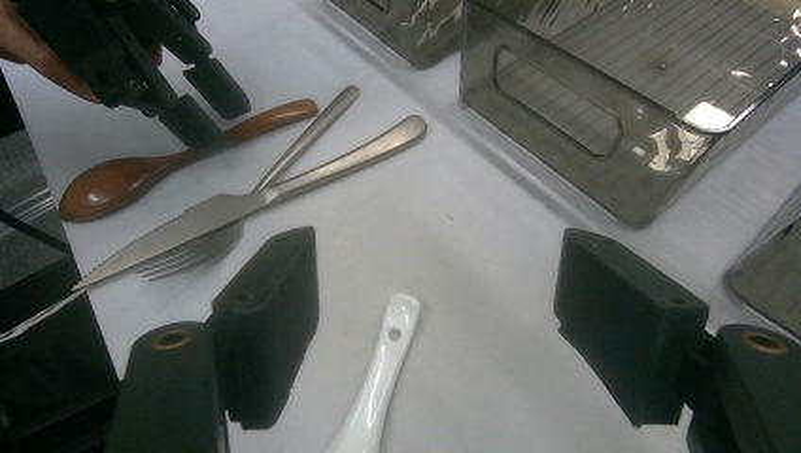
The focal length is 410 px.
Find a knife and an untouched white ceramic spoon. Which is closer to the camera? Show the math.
Knife: at (223, 208), depth ≈ 25.3 cm
Untouched white ceramic spoon: at (371, 408), depth ≈ 18.6 cm
Compare the depths: 18.6 < 25.3
Closer: untouched white ceramic spoon
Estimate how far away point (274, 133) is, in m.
0.290
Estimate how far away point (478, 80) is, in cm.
26.0
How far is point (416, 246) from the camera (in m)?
0.234
